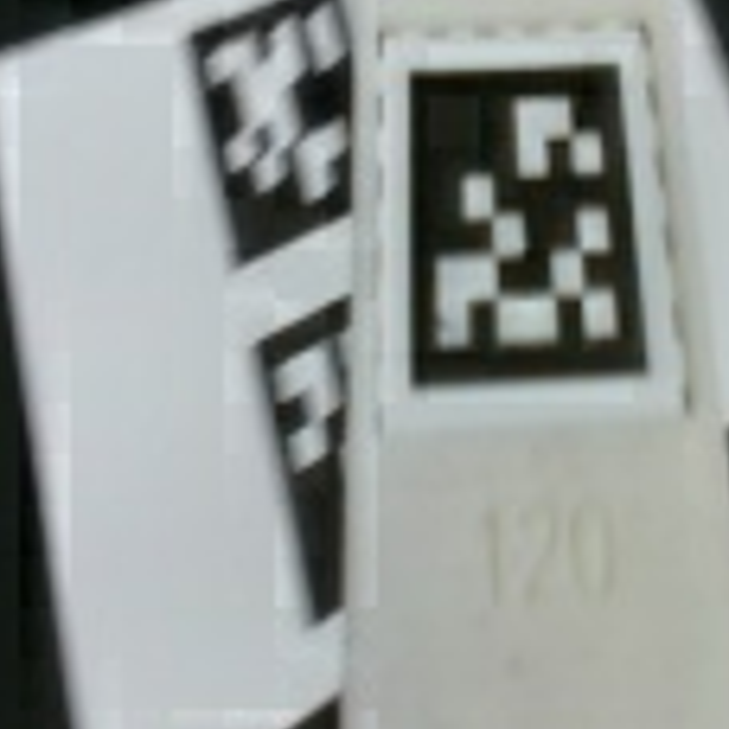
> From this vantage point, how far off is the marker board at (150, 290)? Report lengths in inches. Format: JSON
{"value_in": 10.9}
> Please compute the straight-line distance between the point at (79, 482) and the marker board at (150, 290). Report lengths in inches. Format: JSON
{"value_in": 1.4}
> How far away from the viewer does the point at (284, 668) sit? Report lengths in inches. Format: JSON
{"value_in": 9.9}
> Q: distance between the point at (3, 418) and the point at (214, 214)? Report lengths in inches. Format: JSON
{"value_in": 2.4}
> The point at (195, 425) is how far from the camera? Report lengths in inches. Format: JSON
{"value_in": 10.5}
